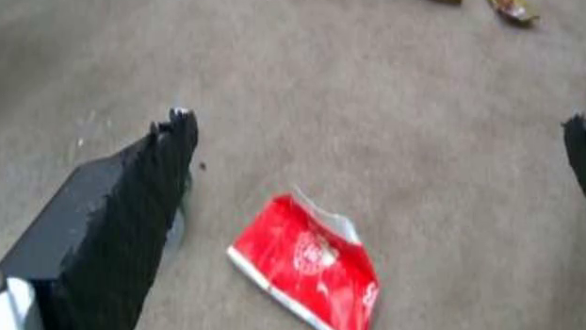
Q1. The red snack packet — how long is it? Answer in centimeters.
A1. 15.0 cm

